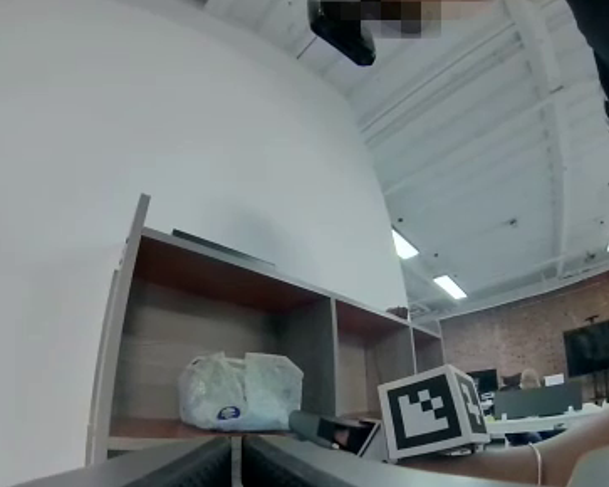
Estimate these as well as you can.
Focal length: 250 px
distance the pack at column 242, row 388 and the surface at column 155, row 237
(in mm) roughly 204 mm
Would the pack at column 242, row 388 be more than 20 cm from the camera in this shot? yep
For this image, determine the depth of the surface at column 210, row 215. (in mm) I'd estimate 497 mm.
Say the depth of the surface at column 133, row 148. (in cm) Depth: 44.0 cm.
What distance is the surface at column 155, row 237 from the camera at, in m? 0.244 m.
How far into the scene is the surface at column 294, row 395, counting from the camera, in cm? Around 29.6 cm.
